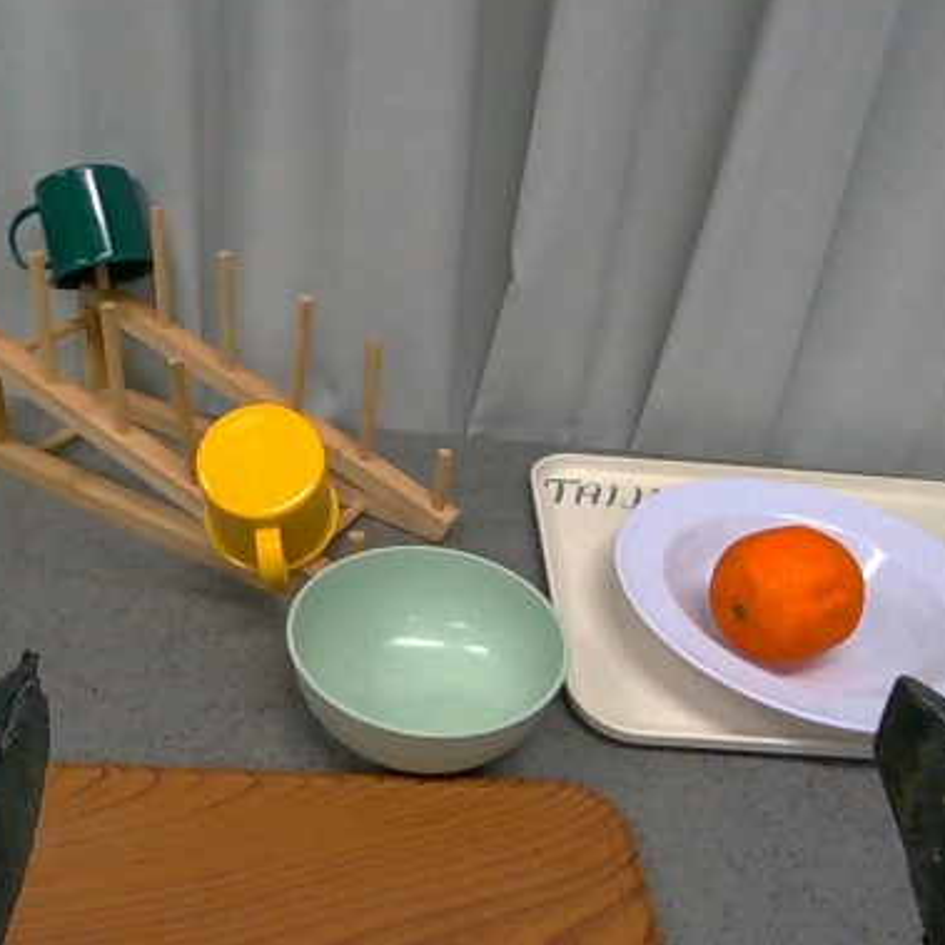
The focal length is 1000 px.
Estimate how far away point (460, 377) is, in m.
0.746
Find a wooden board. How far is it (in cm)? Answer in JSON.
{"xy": [233, 933], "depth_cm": 39.1}
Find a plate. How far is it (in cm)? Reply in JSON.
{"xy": [938, 622], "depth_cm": 58.9}
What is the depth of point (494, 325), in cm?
72.4
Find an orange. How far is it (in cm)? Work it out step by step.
Location: (789, 589)
Edges: (718, 628), (854, 560)
Apparent size = √((854 - 718)² + (628 - 560)²) = 152 px
True size ≈ 7.8 cm
Distance from the camera = focal length × true size / apparent size = 1000 × 7.8 / 152 = 51.3 cm
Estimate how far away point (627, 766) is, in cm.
49.3
